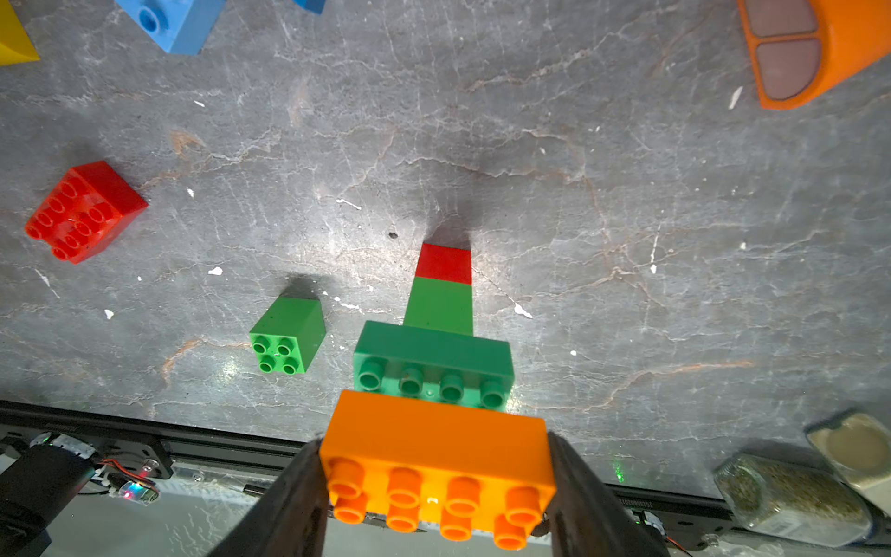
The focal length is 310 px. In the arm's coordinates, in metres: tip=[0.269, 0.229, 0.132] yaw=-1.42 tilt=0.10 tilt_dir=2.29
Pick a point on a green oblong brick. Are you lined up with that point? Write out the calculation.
Green oblong brick: pixel (434, 349)
Going straight down, the gripper lands at: (438, 455)
Error right in the image ≈ -0.005 m
Error up in the image ≈ 0.006 m
Image right, in the arm's axes = (cos(yaw), sin(yaw)) = (cos(-1.42), sin(-1.42)) = (0.150, -0.989)
Image up, in the arm's axes = (-sin(yaw), cos(yaw)) = (0.989, 0.150)
Move = error right × image right + error up × image up = -0.005 × (0.150, -0.989) + 0.006 × (0.989, 0.150) = (0.005, 0.006) m
Goal = tip + move = (0.269, 0.229) + (0.005, 0.006) = (0.274, 0.235) m
Distance to move = √(0.005² + 0.006²) = 0.008 m
Lined up (within 0.02 m)? 0.008 < 0.02, so yes
